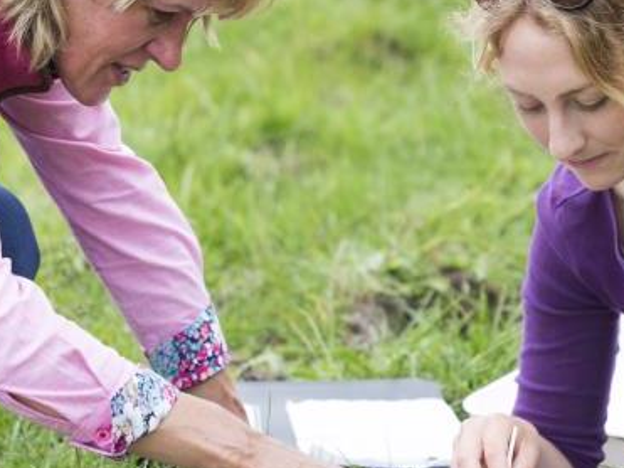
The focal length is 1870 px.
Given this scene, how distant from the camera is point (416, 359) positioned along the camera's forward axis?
375cm

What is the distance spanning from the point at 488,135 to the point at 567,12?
244cm

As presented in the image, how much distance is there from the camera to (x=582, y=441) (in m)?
3.02

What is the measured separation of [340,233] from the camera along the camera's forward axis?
14.6 feet

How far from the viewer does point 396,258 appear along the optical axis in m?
4.20

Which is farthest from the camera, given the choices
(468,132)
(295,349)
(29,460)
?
(468,132)

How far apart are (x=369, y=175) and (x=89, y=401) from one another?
2.35 m

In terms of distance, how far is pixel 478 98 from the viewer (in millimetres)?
5185

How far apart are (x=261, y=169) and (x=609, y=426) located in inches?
71.0

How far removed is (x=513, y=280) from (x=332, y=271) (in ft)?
1.33

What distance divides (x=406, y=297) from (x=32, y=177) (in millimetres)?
1251

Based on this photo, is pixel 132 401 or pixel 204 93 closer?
pixel 132 401

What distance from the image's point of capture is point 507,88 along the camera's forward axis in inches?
101

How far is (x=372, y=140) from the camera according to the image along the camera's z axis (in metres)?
5.02

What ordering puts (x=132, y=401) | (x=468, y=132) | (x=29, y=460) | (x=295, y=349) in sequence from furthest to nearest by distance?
(x=468, y=132) → (x=295, y=349) → (x=29, y=460) → (x=132, y=401)

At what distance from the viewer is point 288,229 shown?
4.46 m

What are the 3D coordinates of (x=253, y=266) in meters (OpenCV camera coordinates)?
(-0.14, 0.08, 4.33)

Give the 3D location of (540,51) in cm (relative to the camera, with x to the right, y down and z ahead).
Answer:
(30, -24, 248)

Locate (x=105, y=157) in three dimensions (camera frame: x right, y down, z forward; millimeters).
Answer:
(-342, -127, 3129)

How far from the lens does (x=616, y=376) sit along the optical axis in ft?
12.0

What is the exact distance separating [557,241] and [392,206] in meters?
1.70

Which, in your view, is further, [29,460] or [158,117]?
[158,117]

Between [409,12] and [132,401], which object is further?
[409,12]
